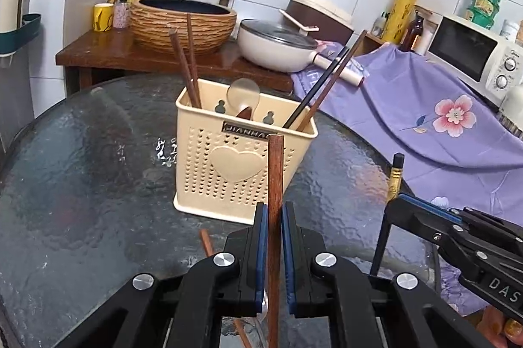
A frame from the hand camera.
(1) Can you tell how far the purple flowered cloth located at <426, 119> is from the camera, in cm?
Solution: around 81.8 cm
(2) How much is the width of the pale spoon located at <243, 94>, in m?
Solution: around 0.035 m
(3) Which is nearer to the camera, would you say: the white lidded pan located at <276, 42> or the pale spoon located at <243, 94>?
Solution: the pale spoon
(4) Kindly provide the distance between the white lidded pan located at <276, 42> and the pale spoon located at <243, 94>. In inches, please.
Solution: around 21.8 in
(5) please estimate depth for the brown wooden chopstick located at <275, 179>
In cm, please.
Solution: around 11.7 cm
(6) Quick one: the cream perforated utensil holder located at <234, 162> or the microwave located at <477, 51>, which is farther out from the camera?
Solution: the microwave
